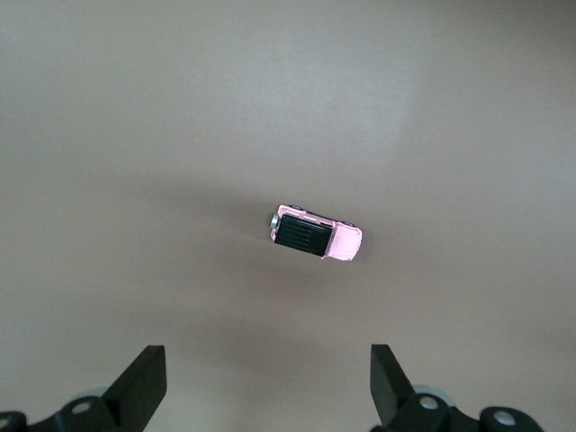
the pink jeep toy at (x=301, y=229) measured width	5 cm.
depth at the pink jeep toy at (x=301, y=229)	46 cm.
